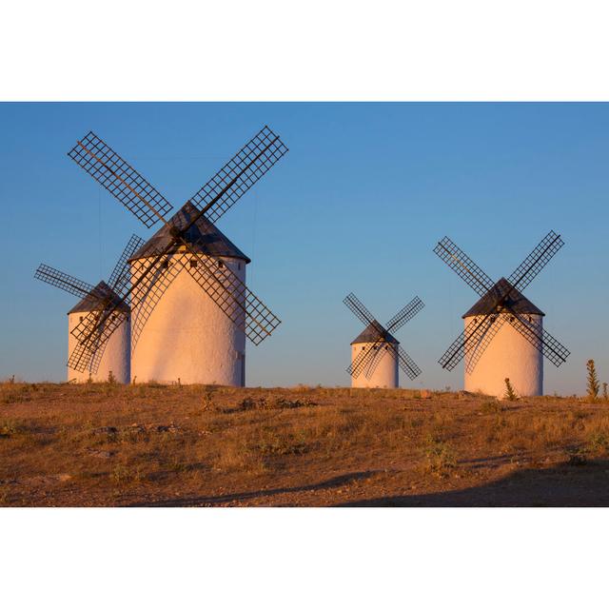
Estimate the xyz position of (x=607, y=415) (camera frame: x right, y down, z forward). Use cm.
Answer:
(722, 264, 2058)

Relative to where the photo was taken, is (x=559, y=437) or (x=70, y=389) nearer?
(x=559, y=437)

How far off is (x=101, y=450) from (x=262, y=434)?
10.7 ft

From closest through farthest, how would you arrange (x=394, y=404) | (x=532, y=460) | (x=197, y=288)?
(x=532, y=460), (x=394, y=404), (x=197, y=288)

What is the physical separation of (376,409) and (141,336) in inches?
391

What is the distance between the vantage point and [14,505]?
41.1 feet

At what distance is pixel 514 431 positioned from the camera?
59.9ft

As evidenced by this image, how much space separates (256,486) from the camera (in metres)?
14.0

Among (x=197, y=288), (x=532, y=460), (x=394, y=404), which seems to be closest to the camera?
(x=532, y=460)

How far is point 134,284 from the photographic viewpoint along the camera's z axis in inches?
1075

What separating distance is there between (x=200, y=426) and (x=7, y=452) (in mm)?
3984

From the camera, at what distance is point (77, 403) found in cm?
2295

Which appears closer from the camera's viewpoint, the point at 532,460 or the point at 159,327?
the point at 532,460

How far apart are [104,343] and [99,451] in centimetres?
2318

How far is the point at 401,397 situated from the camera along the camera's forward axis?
26.6 meters

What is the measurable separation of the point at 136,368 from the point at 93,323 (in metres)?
11.0

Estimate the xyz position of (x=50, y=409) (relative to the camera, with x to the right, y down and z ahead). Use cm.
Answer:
(-638, 264, 2172)

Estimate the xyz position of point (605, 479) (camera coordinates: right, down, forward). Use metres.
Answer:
(5.04, 2.92, 14.45)

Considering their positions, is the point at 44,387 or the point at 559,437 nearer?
the point at 559,437

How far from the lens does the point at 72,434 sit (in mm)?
17672

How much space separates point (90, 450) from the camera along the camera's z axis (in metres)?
16.5

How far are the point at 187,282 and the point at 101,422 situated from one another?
840cm

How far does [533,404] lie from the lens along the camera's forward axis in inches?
952
